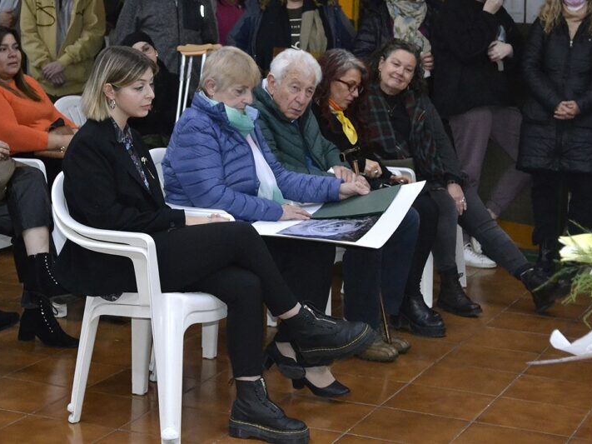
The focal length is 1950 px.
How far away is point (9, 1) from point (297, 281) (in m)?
4.61

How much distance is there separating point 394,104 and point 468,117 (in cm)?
186

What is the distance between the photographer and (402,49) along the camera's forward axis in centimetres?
832

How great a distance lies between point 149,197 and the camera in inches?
237

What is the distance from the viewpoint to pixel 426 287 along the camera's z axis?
848 cm

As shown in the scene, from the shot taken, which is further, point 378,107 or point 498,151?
point 498,151

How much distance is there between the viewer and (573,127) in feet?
31.5

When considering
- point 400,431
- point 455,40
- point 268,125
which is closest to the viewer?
point 400,431

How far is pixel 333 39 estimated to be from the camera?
10.0 m

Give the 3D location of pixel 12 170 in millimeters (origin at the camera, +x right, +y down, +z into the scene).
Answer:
(-1077, -196, 7399)

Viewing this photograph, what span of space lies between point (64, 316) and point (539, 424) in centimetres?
266

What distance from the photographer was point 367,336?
20.2ft

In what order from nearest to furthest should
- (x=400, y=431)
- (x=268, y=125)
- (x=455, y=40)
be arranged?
(x=400, y=431) → (x=268, y=125) → (x=455, y=40)

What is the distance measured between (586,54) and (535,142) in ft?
1.78

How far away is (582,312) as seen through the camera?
869 cm

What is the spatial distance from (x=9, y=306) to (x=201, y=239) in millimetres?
2884

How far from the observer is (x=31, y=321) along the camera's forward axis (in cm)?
744

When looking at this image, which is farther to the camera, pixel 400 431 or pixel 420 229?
pixel 420 229

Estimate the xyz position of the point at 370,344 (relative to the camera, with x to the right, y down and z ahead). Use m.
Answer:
(0.24, 0.39, 6.22)

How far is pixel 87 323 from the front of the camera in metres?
6.05

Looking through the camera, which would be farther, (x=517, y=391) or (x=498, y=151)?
(x=498, y=151)

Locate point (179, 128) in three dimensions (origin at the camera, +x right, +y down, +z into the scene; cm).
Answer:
(-39, -31, 655)

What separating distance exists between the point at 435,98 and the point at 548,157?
810 mm
